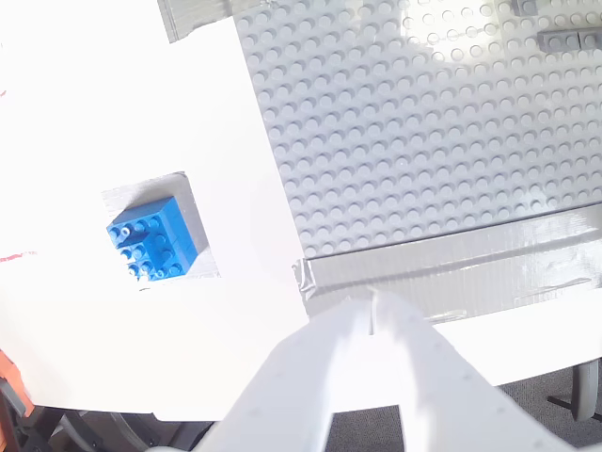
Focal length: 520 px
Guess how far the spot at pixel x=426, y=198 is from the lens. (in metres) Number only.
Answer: 0.220
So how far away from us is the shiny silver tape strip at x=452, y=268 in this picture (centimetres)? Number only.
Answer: 23.1
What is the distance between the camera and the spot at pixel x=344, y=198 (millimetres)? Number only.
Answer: 225
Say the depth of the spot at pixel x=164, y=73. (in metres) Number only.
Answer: 0.210
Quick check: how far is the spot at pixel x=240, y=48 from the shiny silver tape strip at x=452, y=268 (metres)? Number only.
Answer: 0.136
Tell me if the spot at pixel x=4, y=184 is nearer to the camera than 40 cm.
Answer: yes
